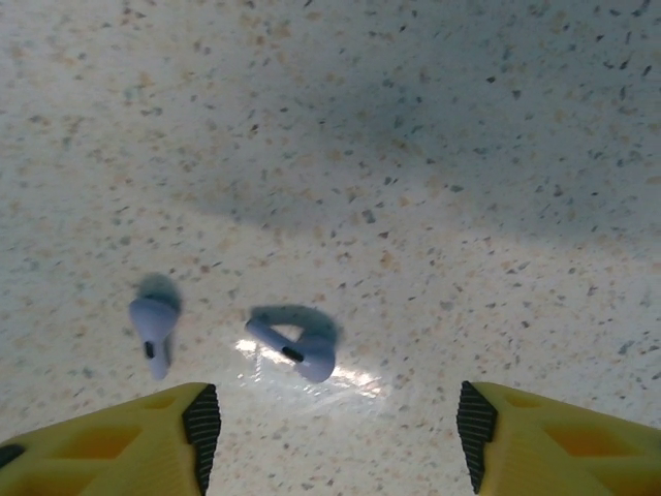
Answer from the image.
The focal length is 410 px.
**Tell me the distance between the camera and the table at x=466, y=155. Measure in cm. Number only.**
12.2

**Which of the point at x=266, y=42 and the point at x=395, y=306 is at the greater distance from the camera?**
point at x=395, y=306

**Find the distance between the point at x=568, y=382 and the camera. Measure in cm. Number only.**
14.1

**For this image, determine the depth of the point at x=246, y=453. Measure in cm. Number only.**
16.0

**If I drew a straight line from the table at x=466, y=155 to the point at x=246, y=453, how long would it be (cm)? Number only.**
13.8

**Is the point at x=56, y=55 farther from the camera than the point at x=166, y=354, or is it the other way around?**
point at x=166, y=354

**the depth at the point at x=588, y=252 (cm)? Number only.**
12.7

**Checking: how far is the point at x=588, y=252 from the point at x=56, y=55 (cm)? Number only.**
17.7

